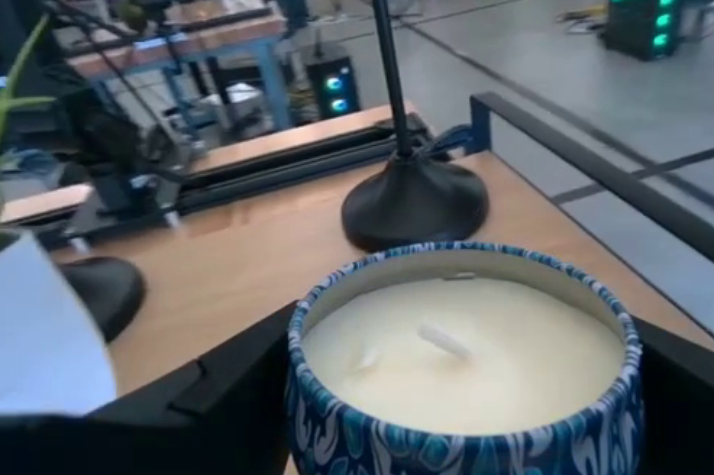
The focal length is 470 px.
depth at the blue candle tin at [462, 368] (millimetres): 82
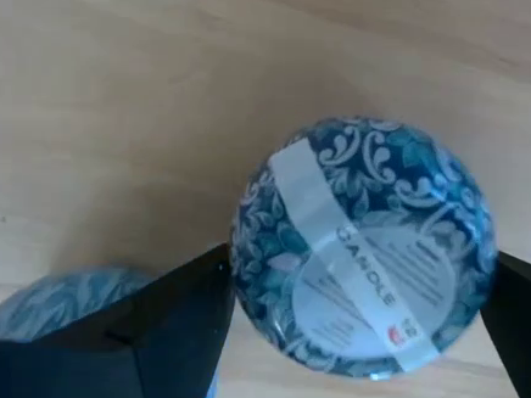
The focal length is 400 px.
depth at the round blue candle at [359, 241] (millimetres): 76
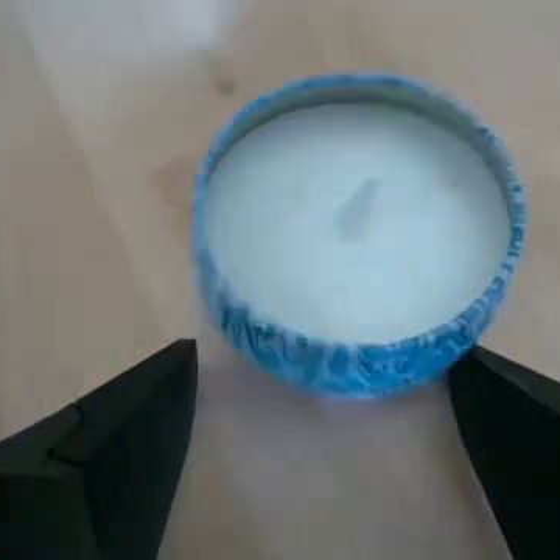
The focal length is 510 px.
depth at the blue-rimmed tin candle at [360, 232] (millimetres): 95
